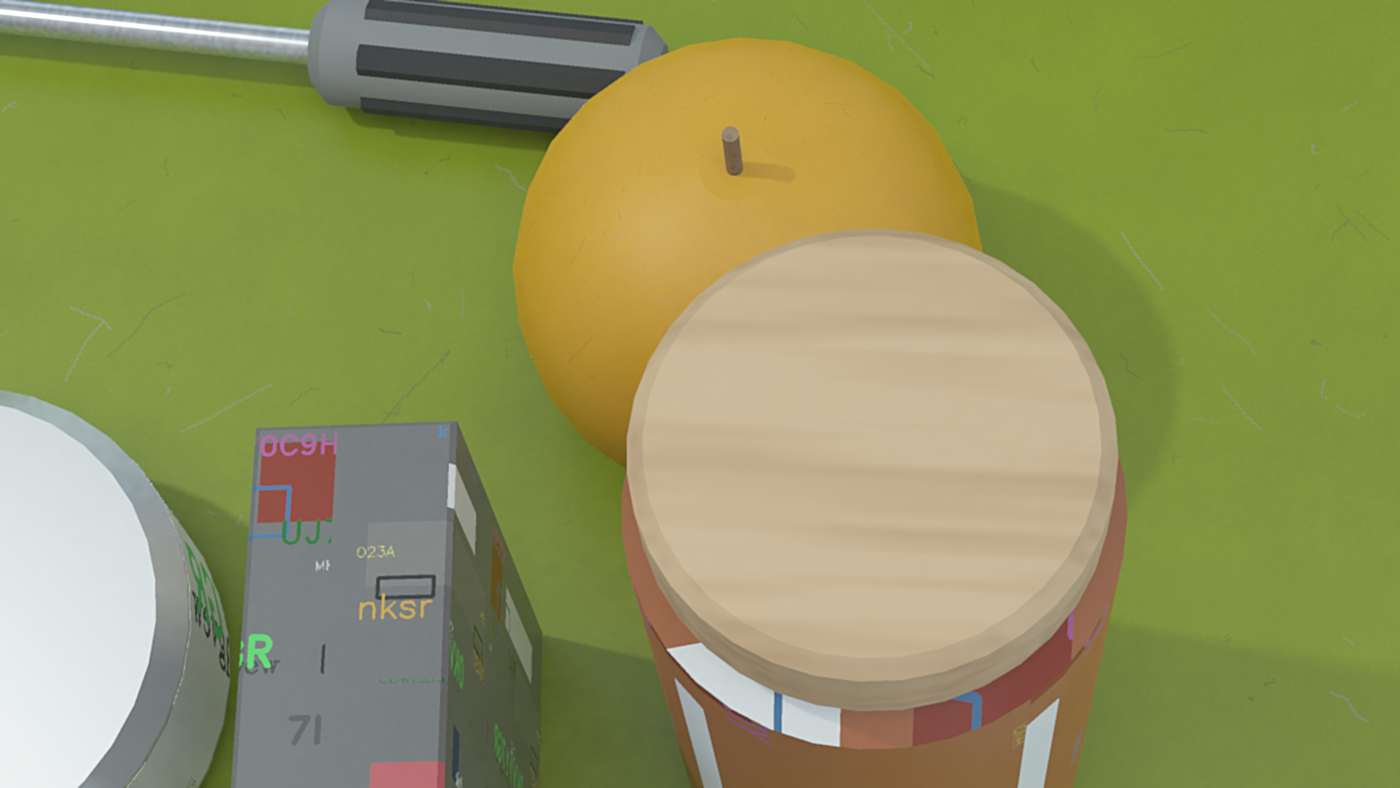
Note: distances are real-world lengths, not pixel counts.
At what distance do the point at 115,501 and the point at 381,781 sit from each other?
0.10 m

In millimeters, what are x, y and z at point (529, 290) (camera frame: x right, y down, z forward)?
(-26, -16, 396)

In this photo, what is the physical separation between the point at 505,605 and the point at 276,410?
0.08 m

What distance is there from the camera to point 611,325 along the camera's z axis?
382 millimetres

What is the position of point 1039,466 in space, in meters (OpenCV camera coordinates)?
(0.038, 0.008, 0.288)

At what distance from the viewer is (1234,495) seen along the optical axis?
0.43 meters

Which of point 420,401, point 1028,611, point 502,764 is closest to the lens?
point 1028,611

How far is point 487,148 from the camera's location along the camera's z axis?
462 millimetres

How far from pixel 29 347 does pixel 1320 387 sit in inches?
8.72

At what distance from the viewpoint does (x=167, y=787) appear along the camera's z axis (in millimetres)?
401

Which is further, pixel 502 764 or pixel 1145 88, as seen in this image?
pixel 1145 88

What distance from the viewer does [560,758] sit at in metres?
0.42

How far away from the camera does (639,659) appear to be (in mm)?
422

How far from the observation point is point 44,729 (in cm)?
38.7

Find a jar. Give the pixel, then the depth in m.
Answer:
(875,521), 0.287 m

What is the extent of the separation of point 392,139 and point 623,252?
0.10 meters

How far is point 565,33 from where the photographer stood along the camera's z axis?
44.7 cm

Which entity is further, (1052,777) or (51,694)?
(51,694)
